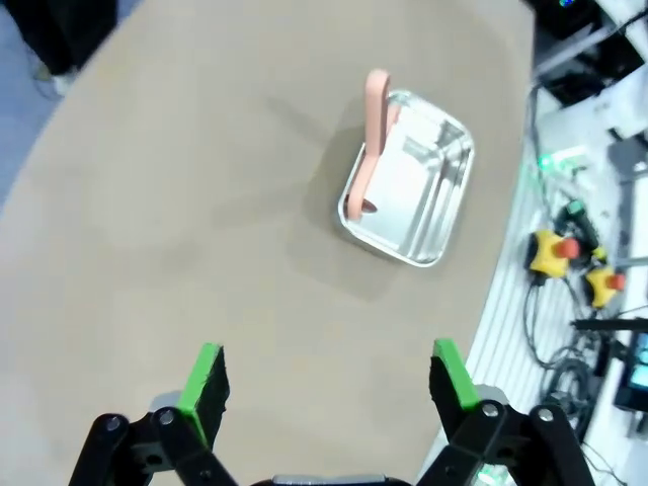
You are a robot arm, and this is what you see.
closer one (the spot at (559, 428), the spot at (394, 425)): The spot at (559, 428)
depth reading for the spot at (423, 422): 0.417 m
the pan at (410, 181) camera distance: 0.445 m
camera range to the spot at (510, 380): 0.636 m
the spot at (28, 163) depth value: 0.323 m
